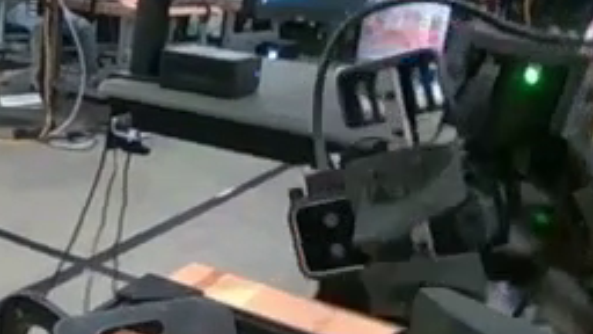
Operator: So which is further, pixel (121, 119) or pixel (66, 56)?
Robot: Farther: pixel (66, 56)
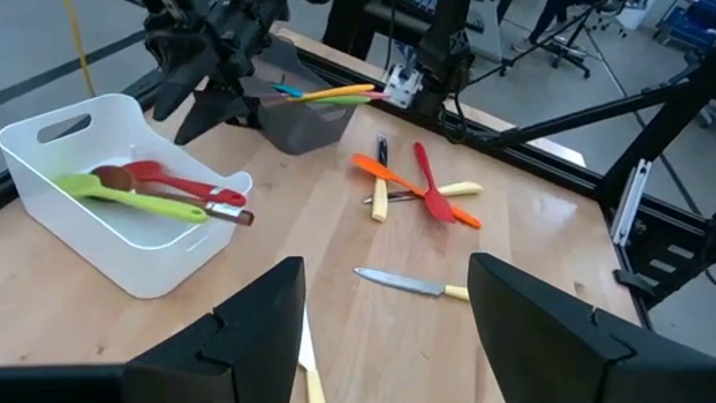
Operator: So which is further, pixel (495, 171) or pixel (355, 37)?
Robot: Farther: pixel (355, 37)
